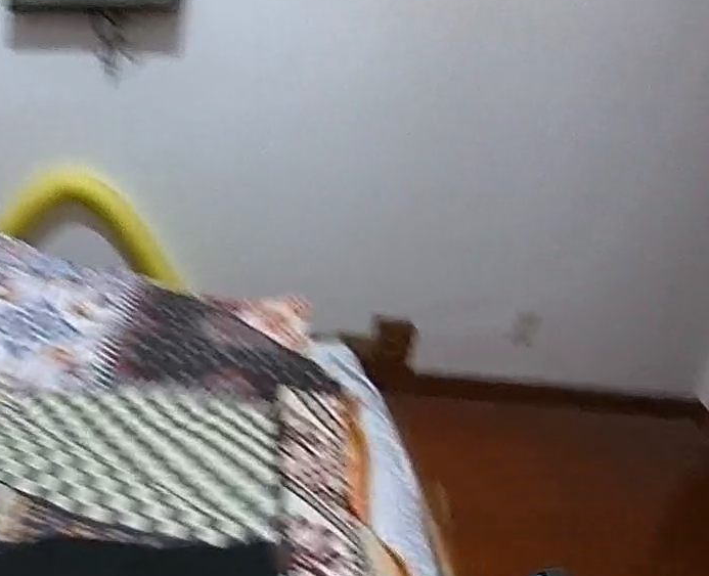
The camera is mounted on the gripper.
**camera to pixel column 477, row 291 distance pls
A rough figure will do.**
6 feet

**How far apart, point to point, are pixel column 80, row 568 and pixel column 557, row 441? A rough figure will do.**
6 feet

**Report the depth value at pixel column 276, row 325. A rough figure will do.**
3 feet

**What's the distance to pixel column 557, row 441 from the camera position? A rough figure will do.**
6 feet

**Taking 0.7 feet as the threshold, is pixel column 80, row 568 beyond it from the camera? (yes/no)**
yes

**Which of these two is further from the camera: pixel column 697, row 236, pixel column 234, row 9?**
pixel column 697, row 236

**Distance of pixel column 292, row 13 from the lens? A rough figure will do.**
5 feet

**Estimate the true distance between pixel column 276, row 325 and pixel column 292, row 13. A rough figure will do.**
3 feet

